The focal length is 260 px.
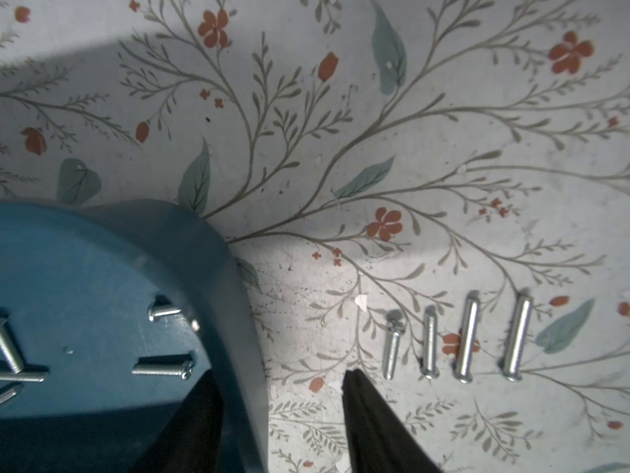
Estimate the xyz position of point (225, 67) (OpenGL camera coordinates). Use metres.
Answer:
(-0.038, 0.067, -0.108)

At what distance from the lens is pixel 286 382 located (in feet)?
0.510

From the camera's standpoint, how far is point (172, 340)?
0.141 m

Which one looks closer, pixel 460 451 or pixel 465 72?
pixel 465 72

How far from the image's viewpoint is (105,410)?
0.154m

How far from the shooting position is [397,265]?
0.137 m

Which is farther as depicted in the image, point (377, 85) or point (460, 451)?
point (460, 451)

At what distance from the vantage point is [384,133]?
4.69 inches

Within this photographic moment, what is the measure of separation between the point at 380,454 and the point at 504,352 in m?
0.125

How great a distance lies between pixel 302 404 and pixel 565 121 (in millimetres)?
182

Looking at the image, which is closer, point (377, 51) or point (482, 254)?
point (377, 51)

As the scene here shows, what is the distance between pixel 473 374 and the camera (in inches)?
6.26

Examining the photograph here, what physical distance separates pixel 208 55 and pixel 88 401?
0.647 ft

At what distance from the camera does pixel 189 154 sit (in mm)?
117

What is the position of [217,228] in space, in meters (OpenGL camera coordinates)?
(-0.048, 0.004, -0.126)

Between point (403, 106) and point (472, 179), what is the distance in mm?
44

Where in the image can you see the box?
(230,286)

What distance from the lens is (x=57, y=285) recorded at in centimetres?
12.7
